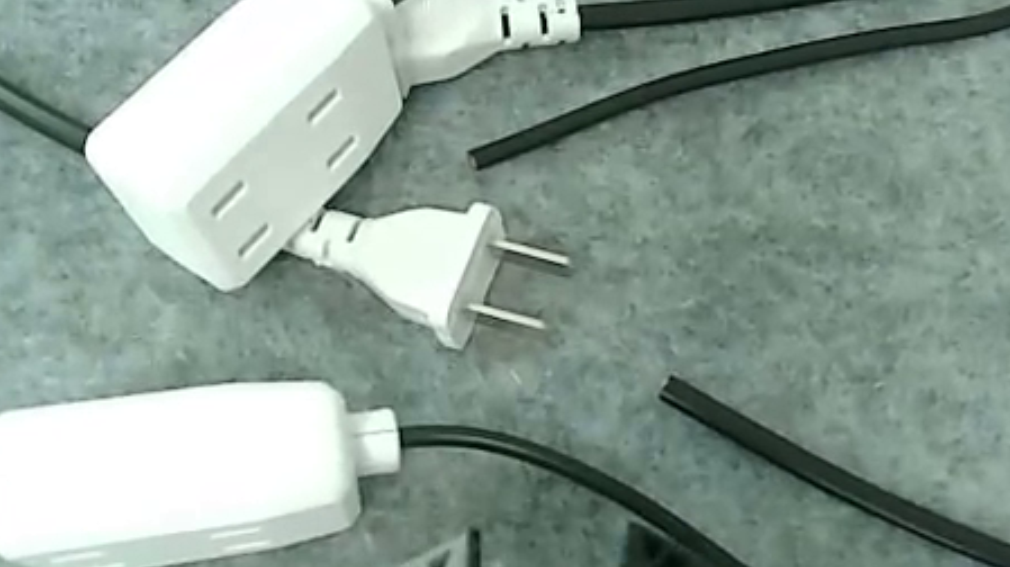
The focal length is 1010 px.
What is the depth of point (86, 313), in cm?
18.3
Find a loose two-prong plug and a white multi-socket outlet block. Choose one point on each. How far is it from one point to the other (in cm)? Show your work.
Loose two-prong plug: pixel (435, 268), depth ≈ 17.5 cm
White multi-socket outlet block: pixel (244, 129), depth ≈ 16.0 cm
Offset across the image ≈ 3.4 cm
Depth offset = 17.5 − 16.0 = 1.5 cm
Straight-line distance = √(offset across the image² + depth offset²) = √(3.4² + 1.5²) = 3.7 cm
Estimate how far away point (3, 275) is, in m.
0.184
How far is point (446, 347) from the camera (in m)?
0.185
